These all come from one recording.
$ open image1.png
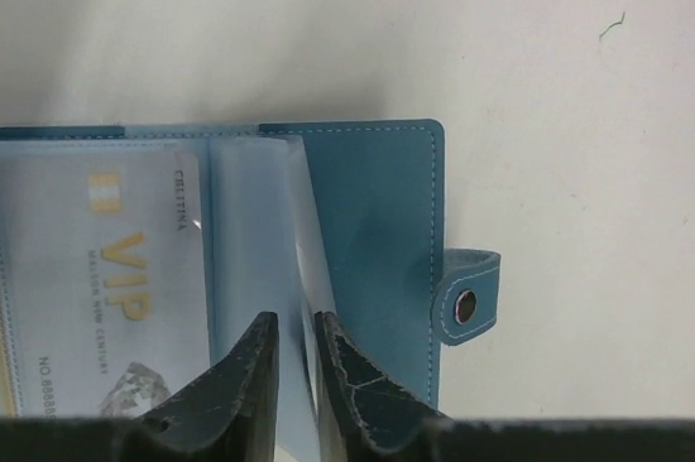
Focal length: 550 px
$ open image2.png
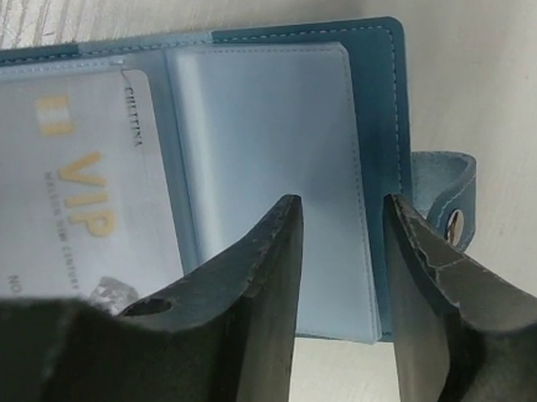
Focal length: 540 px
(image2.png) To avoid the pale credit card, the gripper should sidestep right.
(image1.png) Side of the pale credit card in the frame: left.
